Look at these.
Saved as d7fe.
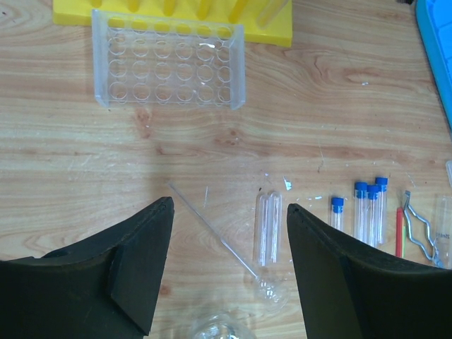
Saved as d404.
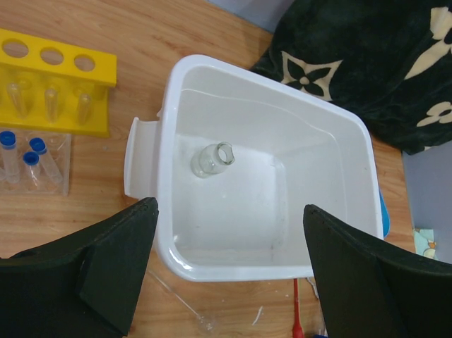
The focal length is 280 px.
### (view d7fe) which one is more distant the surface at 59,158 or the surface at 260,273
surface at 260,273

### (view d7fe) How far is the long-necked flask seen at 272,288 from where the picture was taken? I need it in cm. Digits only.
30.9

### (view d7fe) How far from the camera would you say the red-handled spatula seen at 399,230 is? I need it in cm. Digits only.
35.0

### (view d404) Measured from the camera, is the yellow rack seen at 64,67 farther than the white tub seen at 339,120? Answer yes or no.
no

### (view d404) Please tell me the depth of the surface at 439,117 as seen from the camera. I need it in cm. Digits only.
61.9

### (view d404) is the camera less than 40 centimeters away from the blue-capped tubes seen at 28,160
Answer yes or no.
yes

